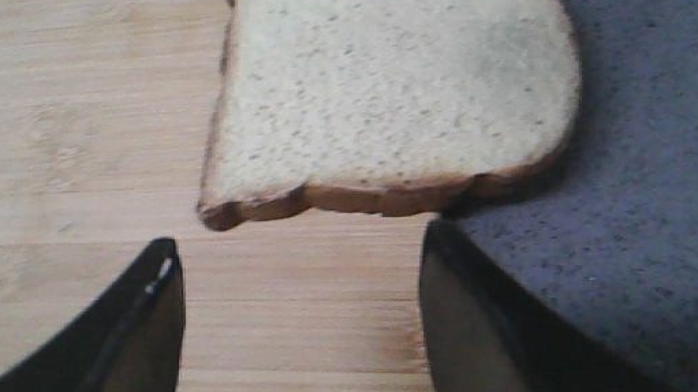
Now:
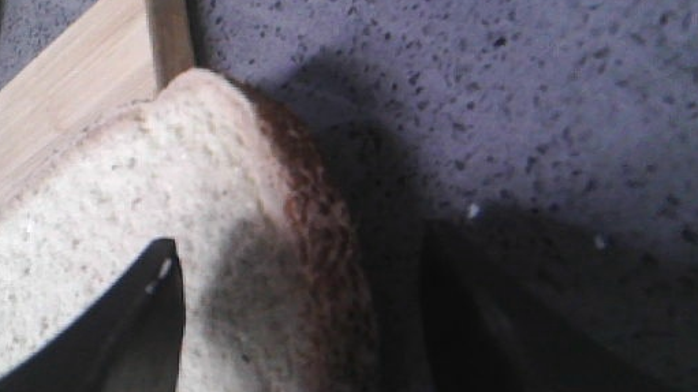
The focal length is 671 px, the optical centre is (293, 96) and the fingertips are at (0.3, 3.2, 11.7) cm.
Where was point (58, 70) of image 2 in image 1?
out of view
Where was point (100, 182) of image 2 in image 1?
out of view
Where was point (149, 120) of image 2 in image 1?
out of view
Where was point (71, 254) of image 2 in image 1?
[384, 19]
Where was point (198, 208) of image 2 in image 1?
[502, 22]
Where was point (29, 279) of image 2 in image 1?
[336, 23]
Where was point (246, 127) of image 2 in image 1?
out of view
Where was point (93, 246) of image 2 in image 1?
[407, 19]
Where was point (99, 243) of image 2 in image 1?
[413, 19]
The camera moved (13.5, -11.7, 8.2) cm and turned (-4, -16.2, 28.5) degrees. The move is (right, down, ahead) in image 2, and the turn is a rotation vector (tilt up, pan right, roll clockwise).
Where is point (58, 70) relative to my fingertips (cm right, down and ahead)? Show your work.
Match in image 1: out of view, so can't triangulate
Estimated depth ~ 22.5 cm
Right of the camera = (x - centre x) * depth / focal length = (58 - 293) * 22.5 / 671 = -7.9 cm
Down from the camera = (y - centre y) * depth / focal length = (70 - 96) * 22.5 / 671 = -0.9 cm
From the fingertips = (right, down, depth) - fingertips = (-7.9, -0.9, 22.5) - (0.3, 3.2, 11.7) = (-8.2, -4.1, 10.8) cm
Between the fingers? no
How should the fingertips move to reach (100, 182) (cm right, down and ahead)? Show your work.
Match in image 1: out of view, so can't triangulate
Estimated depth ~ 16.2 cm
Right of the camera = (x - centre x) * depth / focal length = (100 - 293) * 16.2 / 671 = -4.7 cm
Down from the camera = (y - centre y) * depth / focal length = (182 - 96) * 16.2 / 671 = 2.1 cm
From the fingertips = (right, down, depth) - fingertips = (-4.7, 2.1, 16.2) - (0.3, 3.2, 11.7) = (-5.0, -1.1, 4.5) cm
Between the fingers? no
